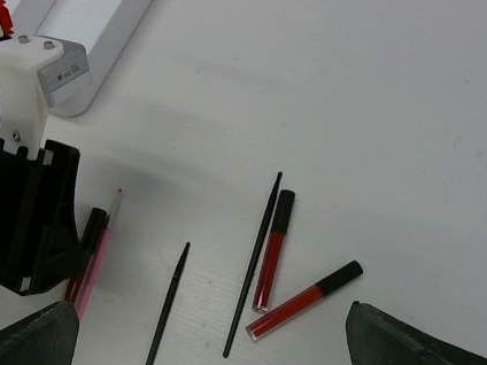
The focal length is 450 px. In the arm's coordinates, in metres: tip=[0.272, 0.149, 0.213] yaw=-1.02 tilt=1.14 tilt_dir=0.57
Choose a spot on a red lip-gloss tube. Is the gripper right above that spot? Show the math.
Red lip-gloss tube: at (352, 272)
Spot straight below the gripper: (229, 352)
Error right in the picture ~ 0.098 m
Error up in the picture ~ 0.060 m
Picture right, in the arm's axes = (cos(yaw), sin(yaw)) = (cos(-1.02), sin(-1.02)) = (0.523, -0.852)
Picture up, in the arm's axes = (-sin(yaw), cos(yaw)) = (0.852, 0.523)
Move = error right * picture right + error up * picture up = 0.098 * (0.523, -0.852) + 0.060 * (0.852, 0.523) = (0.102, -0.052) m
Goal = tip + move = (0.272, 0.149) + (0.102, -0.052) = (0.374, 0.097) m
Length of the move = sqrt(0.102**2 + (-0.052)**2) = 0.114 m
Lined up (within 0.02 m)? 0.114 >= 0.02, so no
